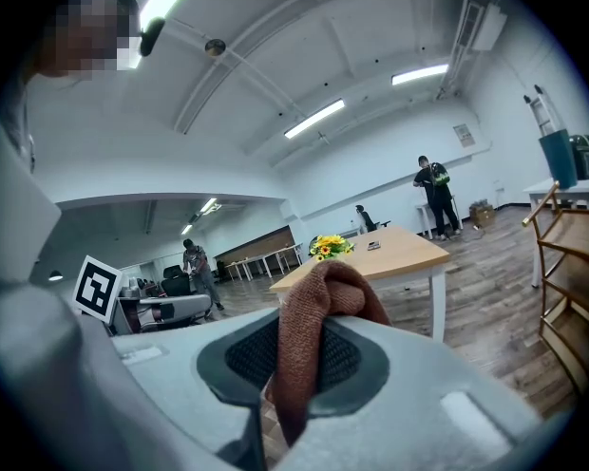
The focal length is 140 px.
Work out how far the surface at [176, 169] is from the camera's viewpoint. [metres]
1.70m
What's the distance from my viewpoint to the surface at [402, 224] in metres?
2.95m
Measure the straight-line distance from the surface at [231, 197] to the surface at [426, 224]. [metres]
4.40m
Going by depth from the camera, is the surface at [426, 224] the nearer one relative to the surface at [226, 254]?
yes
